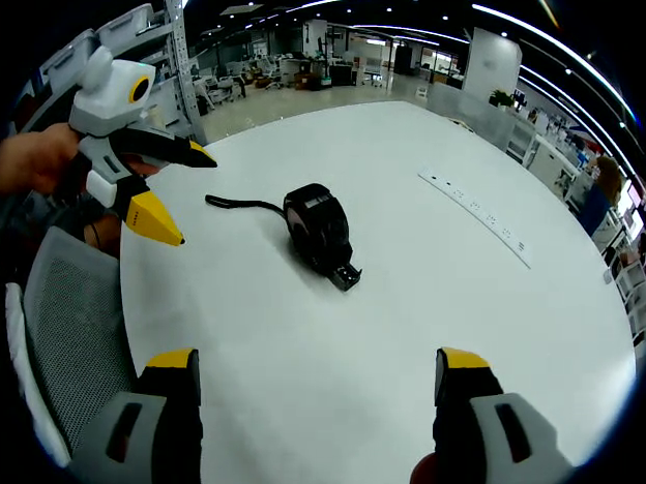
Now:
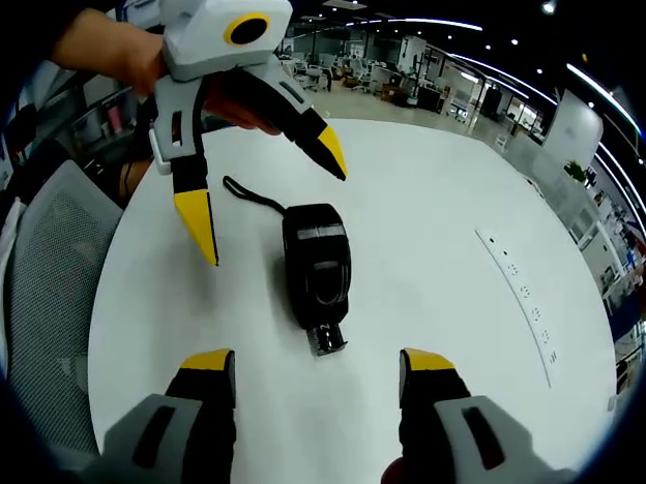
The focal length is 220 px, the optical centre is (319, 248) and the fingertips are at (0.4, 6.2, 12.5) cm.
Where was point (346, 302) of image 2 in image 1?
[349, 244]
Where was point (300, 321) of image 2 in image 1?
[321, 272]
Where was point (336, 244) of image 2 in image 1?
[333, 205]
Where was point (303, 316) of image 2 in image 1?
[324, 265]
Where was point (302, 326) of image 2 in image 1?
[324, 274]
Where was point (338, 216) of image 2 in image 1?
[325, 188]
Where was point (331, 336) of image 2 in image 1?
[348, 272]
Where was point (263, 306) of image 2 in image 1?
[289, 274]
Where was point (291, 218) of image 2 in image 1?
[295, 198]
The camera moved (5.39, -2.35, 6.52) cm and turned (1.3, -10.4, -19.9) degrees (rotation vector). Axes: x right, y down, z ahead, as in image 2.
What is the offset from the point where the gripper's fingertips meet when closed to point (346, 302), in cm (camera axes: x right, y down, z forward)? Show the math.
Match in image 1: (349, 244)
Lens distortion: small
Without the rotation = (349, 244) rotated by (-1.3, 10.4, 19.9) degrees = (389, 267)
Disparity in x = 389 − 346 = 43 px
Pixels from centre = 389 − 319 = 70 px
Depth = (focal length × move right − pixels from centre × move ahead) ÷ disparity = (220 × 5.39 − 70 × 6.52) ÷ 43 = (1185.8 − 456.4) ÷ 43 = 729.4 ÷ 43 = 17.0 cm
Right of the camera = (x − centre x) × depth ÷ focal length = (346 − 319) × 17.0 ÷ 220 = 2.1 cm
Down from the camera = (y − centre y) × depth ÷ focal length = (302 − 248) × 17.0 ÷ 220 = 4.2 cm
From the fingertips = (right, down, depth) − fingertips = (2.1, 4.2, 17.0) − (0.4, 6.2, 12.5) = (1.7, -2.0, 4.5) cm
Is that point where the fingertips would close? no
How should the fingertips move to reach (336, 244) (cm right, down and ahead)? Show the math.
Match in image 1: (333, 205)
Lens distortion: small
Without the rotation = (333, 205) rotated by (-1.3, 10.4, 19.9) degrees = (387, 223)
Disparity in x = 387 − 336 = 51 px
Pixels from centre = 387 − 319 = 68 px
Depth = (focal length × move right − pixels from centre × move ahead) ÷ disparity = (220 × 5.39 − 68 × 6.52) ÷ 51 = (1185.8 − 443.36) ÷ 51 = 742.44 ÷ 51 = 14.6 cm
Right of the camera = (x − centre x) × depth ÷ focal length = (336 − 319) × 14.6 ÷ 220 = 1.1 cm
Down from the camera = (y − centre y) × depth ÷ focal length = (244 − 248) × 14.6 ÷ 220 = -0.3 cm
From the fingertips = (right, down, depth) − fingertips = (1.1, -0.3, 14.6) − (0.4, 6.2, 12.5) = (0.7, -6.5, 2.1) cm
Is that point where the fingertips would close? no
